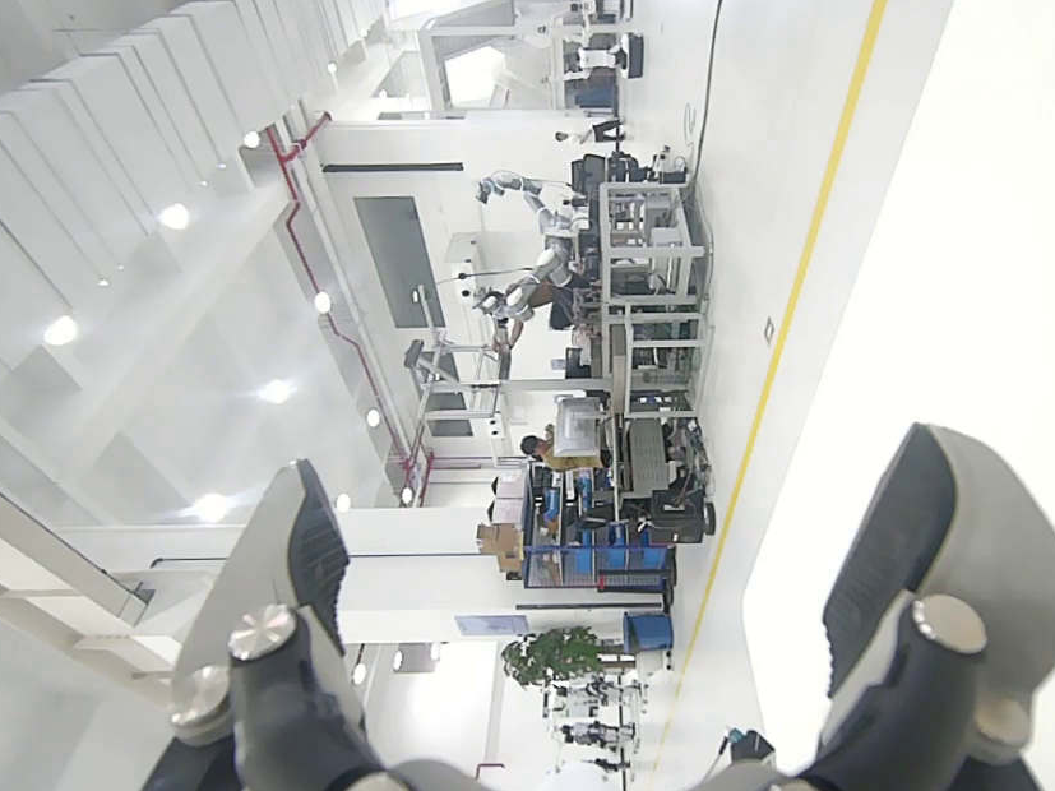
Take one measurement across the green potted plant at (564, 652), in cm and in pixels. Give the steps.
Physical span ≈ 107.2 cm
Opposite edges: (505, 667), (598, 644)
Span in pixels = √((598 − 505)² + (667 − 644)²) = 96 px
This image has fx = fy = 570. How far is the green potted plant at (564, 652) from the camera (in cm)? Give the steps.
Distance from the camera = focal length × physical span ÷ span in pixels = 570 × 107.2 ÷ 96 = 636.5 cm
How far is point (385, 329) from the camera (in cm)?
716.3
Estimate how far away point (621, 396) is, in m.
4.756
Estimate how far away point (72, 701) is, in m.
4.299
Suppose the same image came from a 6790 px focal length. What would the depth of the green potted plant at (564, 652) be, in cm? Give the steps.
Distance from the camera = focal length × physical span ÷ span in pixels = 6790 × 107.2 ÷ 96 = 7582.2 cm
